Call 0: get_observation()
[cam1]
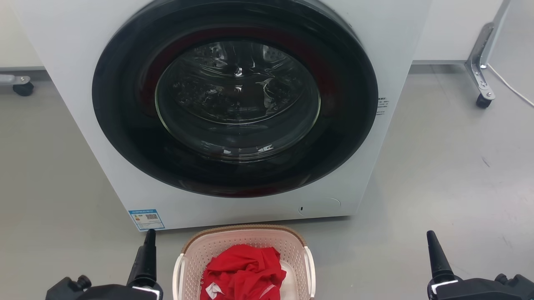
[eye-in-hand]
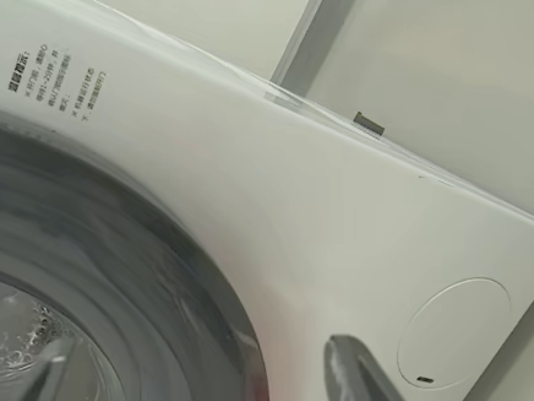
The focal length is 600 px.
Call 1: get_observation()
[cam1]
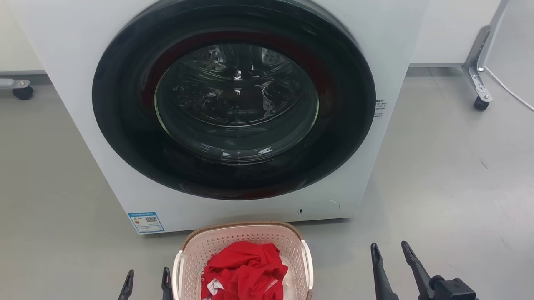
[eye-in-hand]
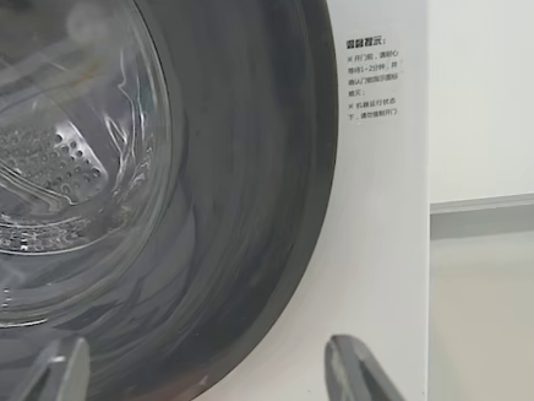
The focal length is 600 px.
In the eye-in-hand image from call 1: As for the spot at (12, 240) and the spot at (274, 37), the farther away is the spot at (12, 240).
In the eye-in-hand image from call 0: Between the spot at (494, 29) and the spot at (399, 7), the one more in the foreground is the spot at (494, 29).
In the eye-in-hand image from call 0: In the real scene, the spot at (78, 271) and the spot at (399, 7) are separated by 794 mm, point to point.
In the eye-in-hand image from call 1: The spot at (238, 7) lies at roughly 363 mm from the camera.
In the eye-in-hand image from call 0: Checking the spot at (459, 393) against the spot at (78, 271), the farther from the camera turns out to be the spot at (459, 393).
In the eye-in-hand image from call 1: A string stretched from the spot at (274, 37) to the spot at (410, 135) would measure 109 mm.
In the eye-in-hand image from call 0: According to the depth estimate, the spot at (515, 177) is 674 mm from the camera.
